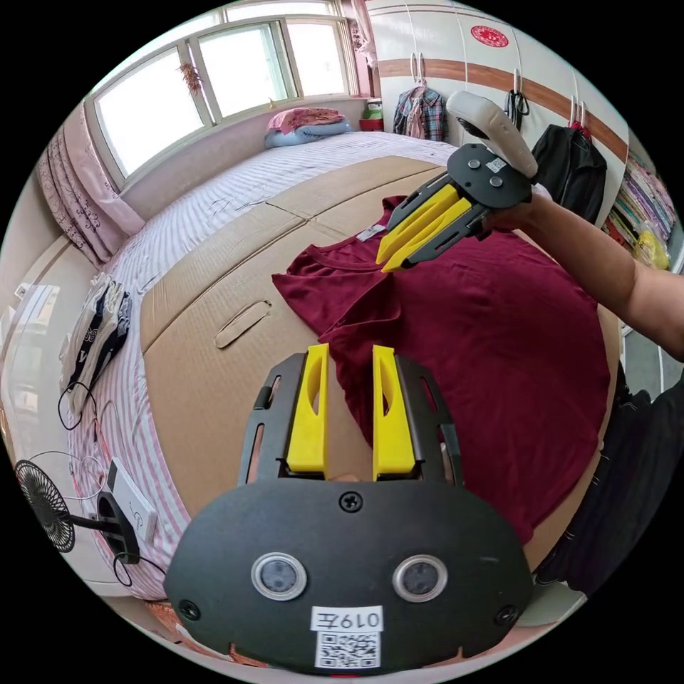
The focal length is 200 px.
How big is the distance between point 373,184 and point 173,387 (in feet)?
3.49

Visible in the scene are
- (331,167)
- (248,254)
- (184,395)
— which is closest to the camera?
(184,395)

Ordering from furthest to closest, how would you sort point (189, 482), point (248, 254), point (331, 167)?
point (331, 167)
point (248, 254)
point (189, 482)

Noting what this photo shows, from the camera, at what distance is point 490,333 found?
0.34 m

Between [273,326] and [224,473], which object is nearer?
[224,473]

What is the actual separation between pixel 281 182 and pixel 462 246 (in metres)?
1.16

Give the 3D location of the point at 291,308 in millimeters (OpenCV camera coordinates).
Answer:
(-114, -82, 419)

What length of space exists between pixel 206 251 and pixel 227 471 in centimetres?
78.8

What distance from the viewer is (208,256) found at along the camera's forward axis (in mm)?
627

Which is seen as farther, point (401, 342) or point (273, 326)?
point (273, 326)

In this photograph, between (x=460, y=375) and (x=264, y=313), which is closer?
(x=460, y=375)

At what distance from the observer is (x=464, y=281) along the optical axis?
0.40 metres

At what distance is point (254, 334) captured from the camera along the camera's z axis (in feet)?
1.41

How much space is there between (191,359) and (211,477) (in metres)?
0.29

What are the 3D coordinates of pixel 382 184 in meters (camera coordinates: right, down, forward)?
(0.173, -0.731, 0.722)

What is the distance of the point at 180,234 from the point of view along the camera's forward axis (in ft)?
2.94

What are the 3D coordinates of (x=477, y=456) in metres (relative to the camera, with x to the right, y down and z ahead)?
(0.214, 0.176, 0.251)

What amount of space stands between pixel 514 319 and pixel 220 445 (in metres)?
0.67

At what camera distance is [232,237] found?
656mm

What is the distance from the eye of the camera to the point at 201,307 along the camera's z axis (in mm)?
504

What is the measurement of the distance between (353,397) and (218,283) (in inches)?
21.25

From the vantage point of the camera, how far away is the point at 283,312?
444 mm

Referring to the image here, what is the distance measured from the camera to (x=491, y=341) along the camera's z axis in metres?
0.33
